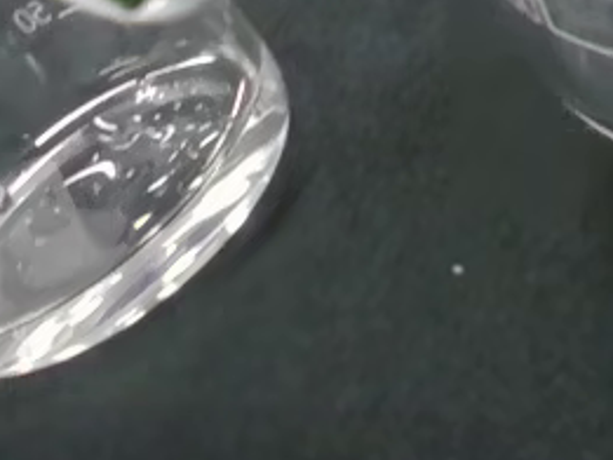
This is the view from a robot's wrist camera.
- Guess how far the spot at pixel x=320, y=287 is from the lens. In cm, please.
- 16.5 centimetres
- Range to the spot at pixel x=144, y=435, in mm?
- 163 millimetres
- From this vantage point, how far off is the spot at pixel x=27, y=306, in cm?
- 18.4 centimetres
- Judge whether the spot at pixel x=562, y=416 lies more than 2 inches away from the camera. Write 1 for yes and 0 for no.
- 1
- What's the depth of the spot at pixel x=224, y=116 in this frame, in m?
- 0.197 metres
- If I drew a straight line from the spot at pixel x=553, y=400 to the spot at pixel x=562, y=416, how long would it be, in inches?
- 0.1 inches
